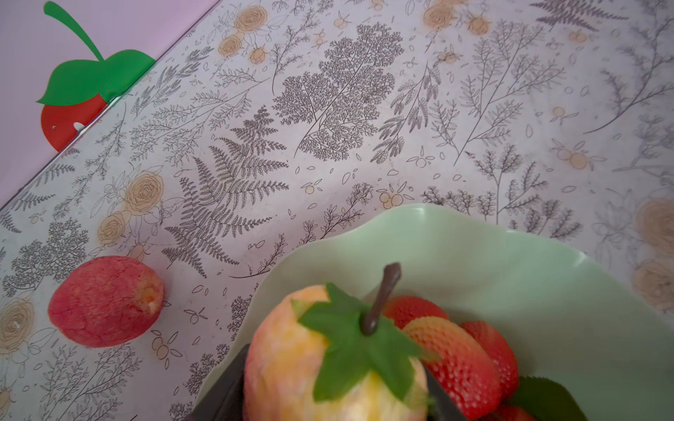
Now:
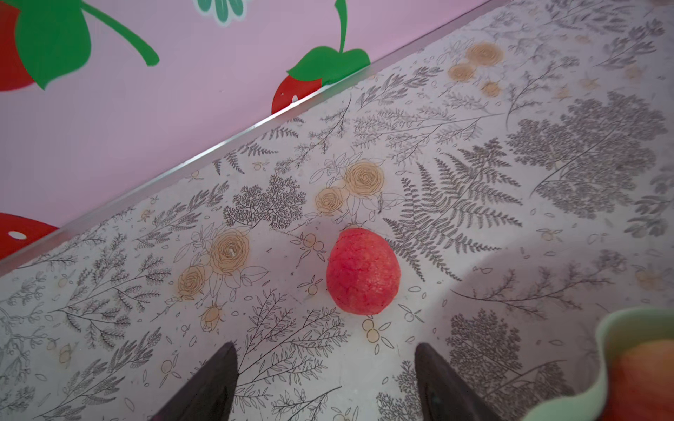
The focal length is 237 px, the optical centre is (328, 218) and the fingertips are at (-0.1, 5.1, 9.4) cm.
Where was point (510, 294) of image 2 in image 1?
[280, 259]
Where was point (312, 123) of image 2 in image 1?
[88, 149]
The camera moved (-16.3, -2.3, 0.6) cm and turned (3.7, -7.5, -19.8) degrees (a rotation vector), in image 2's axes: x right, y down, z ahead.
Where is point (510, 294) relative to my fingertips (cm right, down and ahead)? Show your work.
Same point in image 1: (280, 259)
Lens distortion: small
With the camera's turn undone = (280, 259) rotated by (-3.7, 7.5, 19.8) degrees = (297, 260)
Shift in x = 297 - 510 = -213 px
Pixels from centre = 297 - 328 = -31 px
Depth = (focal length * move right - pixels from centre * move ahead) / shift = (237 * (-16.3) - (-31) * 0.6) / (-213) = (-3863.1 - (-18.6)) / (-213) = -3844.5 / (-213) = 18.0 cm
Right of the camera: about 13.9 cm
Down from the camera: about 5.4 cm
From the fingertips = (right, down, depth) - fingertips = (13.9, 5.4, 18.0) - (-0.1, 5.1, 9.4) = (14.0, 0.3, 8.6) cm
Between the fingers? no
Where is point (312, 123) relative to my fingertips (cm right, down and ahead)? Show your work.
Same point in image 1: (88, 149)
Lens distortion: small
With the camera's turn undone = (88, 149) rotated by (-3.7, 7.5, 19.8) degrees = (177, 109)
Shift in x = 177 - 312 = -135 px
Pixels from centre = 177 - 328 = -151 px
Depth = (focal length * move right - pixels from centre * move ahead) / shift = (237 * (-16.3) - (-151) * 0.6) / (-135) = (-3863.1 - (-90.6)) / (-135) = -3772.5 / (-135) = 27.9 cm
Right of the camera: about -1.9 cm
Down from the camera: about -10.5 cm
From the fingertips = (right, down, depth) - fingertips = (-1.9, -10.5, 27.9) - (-0.1, 5.1, 9.4) = (-1.8, -15.6, 18.5) cm
Between the fingers? no
